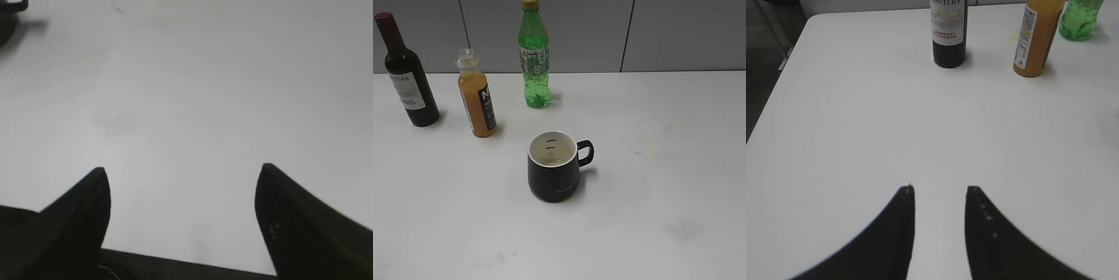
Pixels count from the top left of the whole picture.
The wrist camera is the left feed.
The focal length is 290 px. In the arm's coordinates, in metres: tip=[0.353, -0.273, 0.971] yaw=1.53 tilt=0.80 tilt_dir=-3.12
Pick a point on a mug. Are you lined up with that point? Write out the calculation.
Mug: pixel (9, 17)
Spot straight below the gripper: (192, 220)
Offset right in the picture: about -0.220 m
Offset up in the picture: about 0.238 m
Picture right, in the arm's axes = (cos(yaw), sin(yaw)) = (cos(1.53), sin(1.53)) = (0.041, 0.999)
Picture up, in the arm's axes = (-sin(yaw), cos(yaw)) = (-0.999, 0.041)
Move = offset right * picture right + offset up * picture up = -0.220 * (0.041, 0.999) + 0.238 * (-0.999, 0.041) = (-0.247, -0.210) m
Target = tip + move = (0.353, -0.273) + (-0.247, -0.210) = (0.106, -0.483) m
Distance to move = sqrt((-0.247)^2 + (-0.210)^2) = 0.324 m
Lined up (within 0.02 m)? 0.324 >= 0.02, so no
